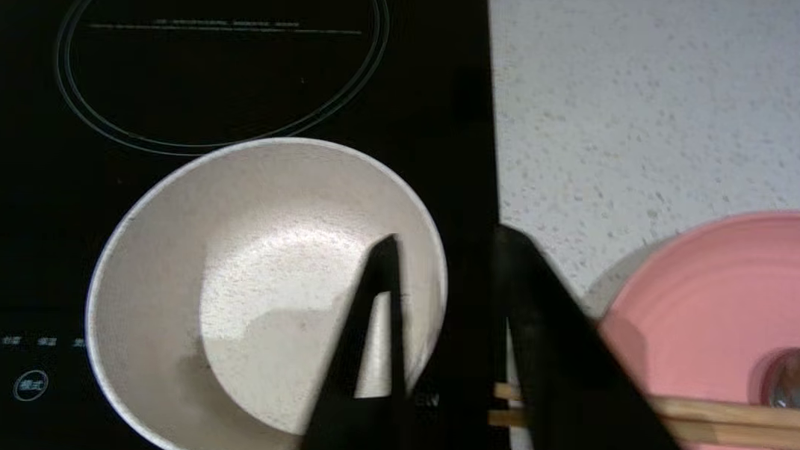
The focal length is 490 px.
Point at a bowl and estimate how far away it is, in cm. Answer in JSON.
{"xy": [266, 300], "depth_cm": 20.9}
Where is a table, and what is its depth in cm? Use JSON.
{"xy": [684, 106], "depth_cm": 26.8}
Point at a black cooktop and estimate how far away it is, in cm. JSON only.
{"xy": [50, 219], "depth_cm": 23.5}
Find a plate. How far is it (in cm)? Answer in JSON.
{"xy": [744, 331], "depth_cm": 20.3}
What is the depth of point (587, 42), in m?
0.291
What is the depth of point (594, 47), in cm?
28.9
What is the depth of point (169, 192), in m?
0.184
